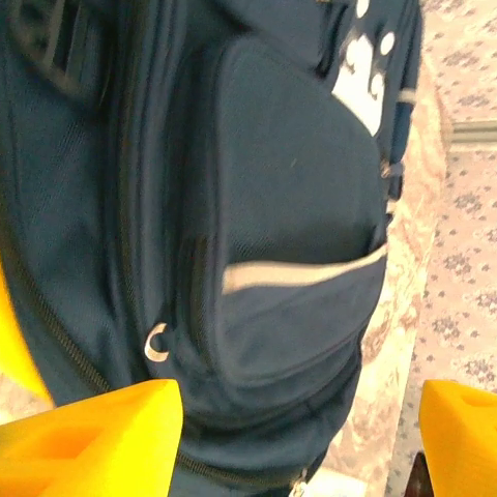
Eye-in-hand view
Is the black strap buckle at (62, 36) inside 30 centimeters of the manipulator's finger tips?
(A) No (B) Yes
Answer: (B) Yes
